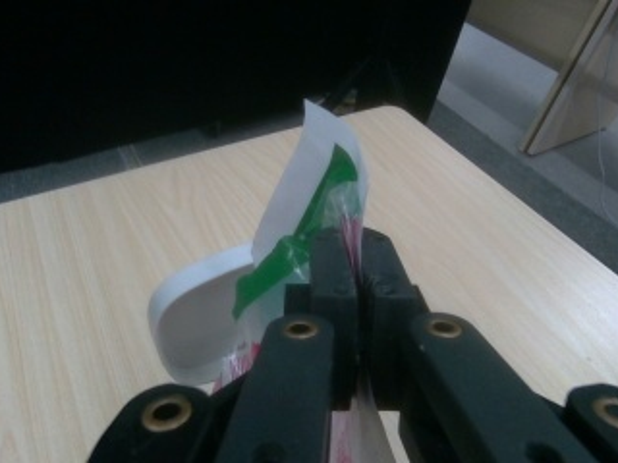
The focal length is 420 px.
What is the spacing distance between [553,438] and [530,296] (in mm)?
396

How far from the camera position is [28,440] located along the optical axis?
27.7 centimetres

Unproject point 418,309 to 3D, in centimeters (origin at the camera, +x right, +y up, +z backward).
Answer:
(2.0, -1.5, -7.8)

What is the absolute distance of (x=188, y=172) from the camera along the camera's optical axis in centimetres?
47.2

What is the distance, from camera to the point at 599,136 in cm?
179.2

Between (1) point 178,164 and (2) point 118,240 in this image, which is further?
(1) point 178,164

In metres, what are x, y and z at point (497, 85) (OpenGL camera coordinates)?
(0.906, 0.702, -2.016)

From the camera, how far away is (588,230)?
1382 mm

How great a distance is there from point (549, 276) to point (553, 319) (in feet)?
0.170

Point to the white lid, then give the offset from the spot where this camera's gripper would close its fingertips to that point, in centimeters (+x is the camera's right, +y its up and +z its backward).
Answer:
(197,323), offset (-5.5, -3.2, -6.4)

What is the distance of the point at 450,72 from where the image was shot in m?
2.076

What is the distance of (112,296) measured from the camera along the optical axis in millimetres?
357

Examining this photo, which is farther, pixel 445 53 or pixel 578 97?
pixel 578 97

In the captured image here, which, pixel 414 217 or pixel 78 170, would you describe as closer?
pixel 414 217

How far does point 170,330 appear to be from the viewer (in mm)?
169

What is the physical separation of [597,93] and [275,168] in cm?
146.3

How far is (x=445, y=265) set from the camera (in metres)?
0.414

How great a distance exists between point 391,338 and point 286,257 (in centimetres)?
5.9
